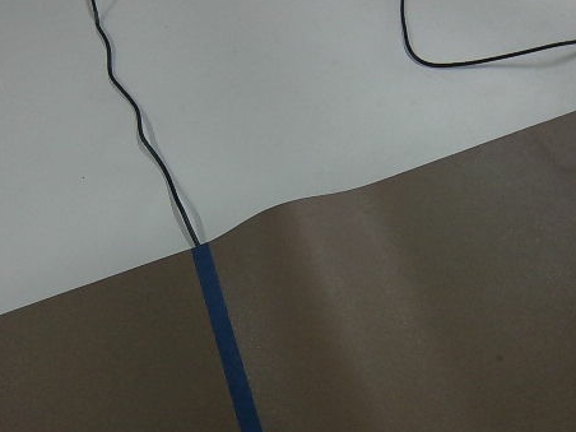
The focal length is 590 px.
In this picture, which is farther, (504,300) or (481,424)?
(504,300)

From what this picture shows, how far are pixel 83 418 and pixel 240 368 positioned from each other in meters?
0.080

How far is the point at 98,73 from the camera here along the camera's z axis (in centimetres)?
57.1

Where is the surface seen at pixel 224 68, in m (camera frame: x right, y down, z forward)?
(-0.057, -0.133, 0.549)

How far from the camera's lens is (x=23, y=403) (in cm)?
29.9

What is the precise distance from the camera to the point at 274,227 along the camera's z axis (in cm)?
32.5

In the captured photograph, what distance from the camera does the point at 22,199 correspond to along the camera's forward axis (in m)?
0.507

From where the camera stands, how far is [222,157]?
0.496 metres

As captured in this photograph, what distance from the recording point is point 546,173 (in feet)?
1.040

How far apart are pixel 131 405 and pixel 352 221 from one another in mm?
146

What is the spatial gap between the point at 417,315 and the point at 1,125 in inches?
17.22

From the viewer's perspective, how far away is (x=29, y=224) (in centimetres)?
49.1

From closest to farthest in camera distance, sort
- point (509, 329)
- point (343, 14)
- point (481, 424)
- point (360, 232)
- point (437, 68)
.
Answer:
point (481, 424), point (509, 329), point (360, 232), point (437, 68), point (343, 14)

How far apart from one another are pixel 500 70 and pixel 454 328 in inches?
11.66

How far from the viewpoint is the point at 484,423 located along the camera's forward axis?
256mm

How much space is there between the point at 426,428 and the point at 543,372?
0.198ft

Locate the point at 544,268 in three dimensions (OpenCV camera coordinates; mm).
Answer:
(129, 26, 290)

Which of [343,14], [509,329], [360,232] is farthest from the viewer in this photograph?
[343,14]

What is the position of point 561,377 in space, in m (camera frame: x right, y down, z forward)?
(0.125, 0.074, 0.261)

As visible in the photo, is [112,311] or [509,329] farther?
[112,311]

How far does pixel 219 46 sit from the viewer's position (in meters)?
0.565

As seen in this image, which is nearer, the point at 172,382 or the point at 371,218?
the point at 172,382
